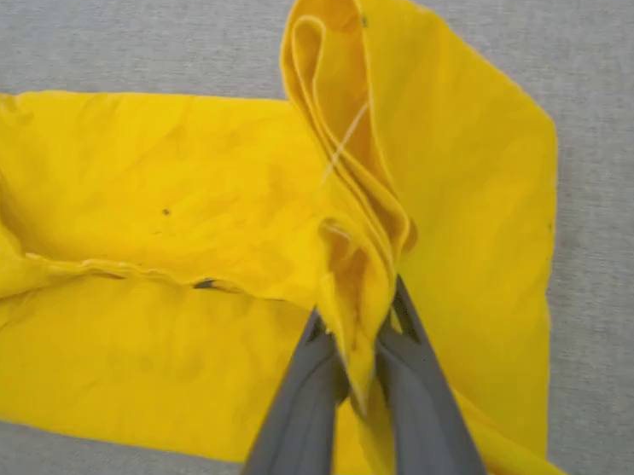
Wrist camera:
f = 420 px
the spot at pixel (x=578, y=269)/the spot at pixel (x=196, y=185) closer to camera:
the spot at pixel (x=578, y=269)
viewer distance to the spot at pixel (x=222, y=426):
0.17 m
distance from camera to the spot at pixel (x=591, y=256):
0.16 m
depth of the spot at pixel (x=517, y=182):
0.15 m
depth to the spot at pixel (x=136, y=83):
0.23 m
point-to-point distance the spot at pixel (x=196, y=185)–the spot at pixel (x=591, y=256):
0.17 m
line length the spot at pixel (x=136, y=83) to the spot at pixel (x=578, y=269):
0.23 m
